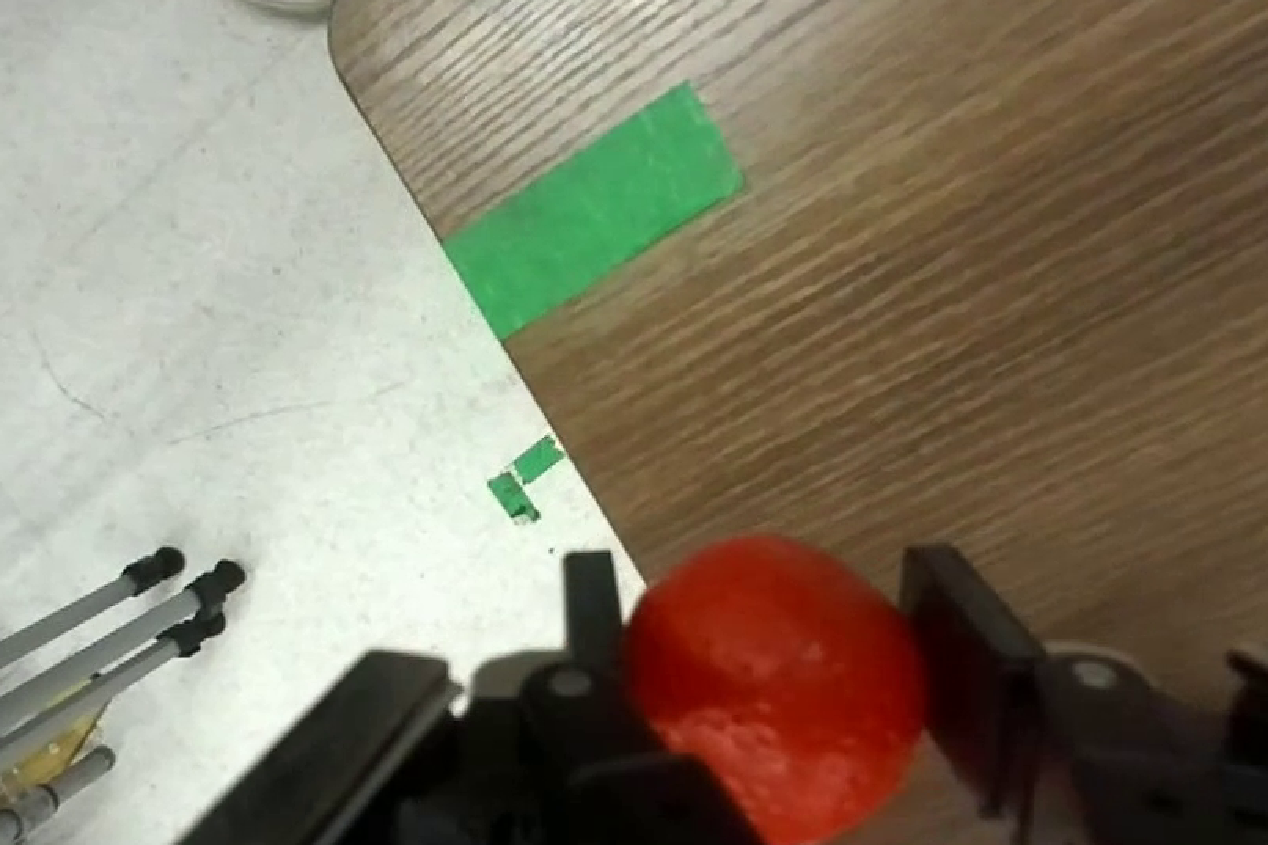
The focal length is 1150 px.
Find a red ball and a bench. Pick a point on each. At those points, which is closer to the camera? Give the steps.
Red ball: at (781, 696), depth ≈ 14.8 cm
Bench: at (1135, 330), depth ≈ 21.2 cm
Depths: 14.8 < 21.2
Closer: red ball
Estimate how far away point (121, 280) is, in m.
0.964
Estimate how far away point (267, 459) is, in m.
0.960
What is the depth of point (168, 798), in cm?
103.7
